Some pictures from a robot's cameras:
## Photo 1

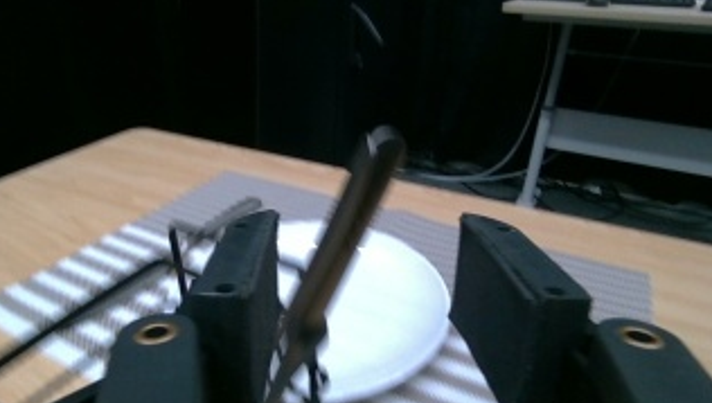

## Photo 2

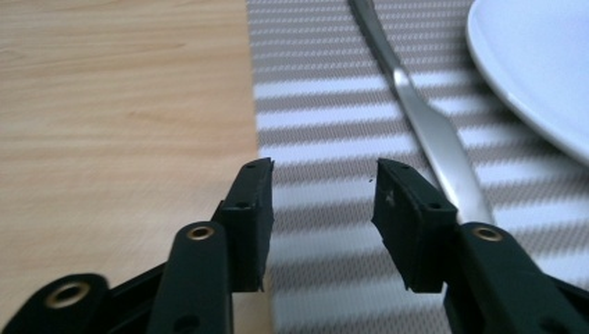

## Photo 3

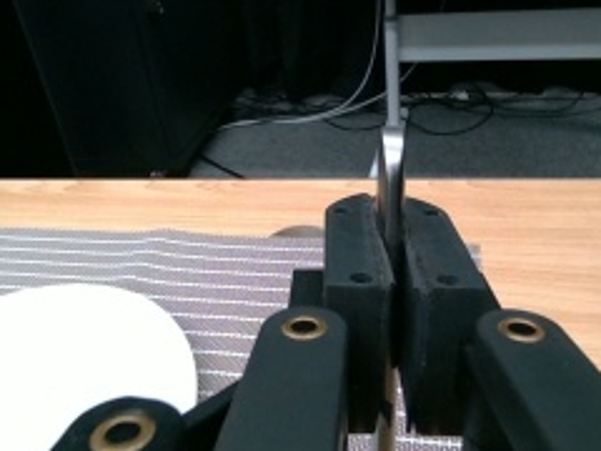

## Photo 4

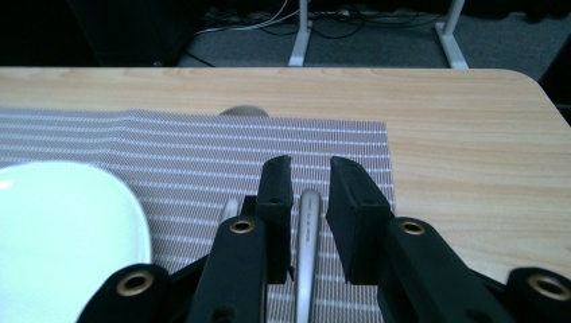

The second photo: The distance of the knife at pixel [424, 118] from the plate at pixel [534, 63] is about 8.9 cm.
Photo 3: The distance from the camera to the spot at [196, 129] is 178.3 cm.
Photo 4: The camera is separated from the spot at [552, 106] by 23.2 cm.
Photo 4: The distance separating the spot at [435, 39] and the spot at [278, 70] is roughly 151.4 cm.
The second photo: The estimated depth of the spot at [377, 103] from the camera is 16.5 cm.
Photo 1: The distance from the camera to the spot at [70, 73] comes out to 135.6 cm.
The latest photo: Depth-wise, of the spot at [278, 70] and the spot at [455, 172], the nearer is the spot at [455, 172].
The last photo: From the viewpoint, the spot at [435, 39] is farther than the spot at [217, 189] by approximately 127.5 cm.
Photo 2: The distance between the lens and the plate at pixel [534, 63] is 18.1 cm.
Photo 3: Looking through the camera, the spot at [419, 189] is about 39.8 cm away.
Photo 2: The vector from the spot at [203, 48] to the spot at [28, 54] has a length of 10.3 cm.
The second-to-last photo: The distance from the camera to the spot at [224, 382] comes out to 28.1 cm.
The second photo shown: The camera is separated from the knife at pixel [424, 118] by 15.8 cm.
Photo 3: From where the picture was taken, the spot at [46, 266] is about 38.5 cm away.
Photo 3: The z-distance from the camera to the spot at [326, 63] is 200.4 cm.
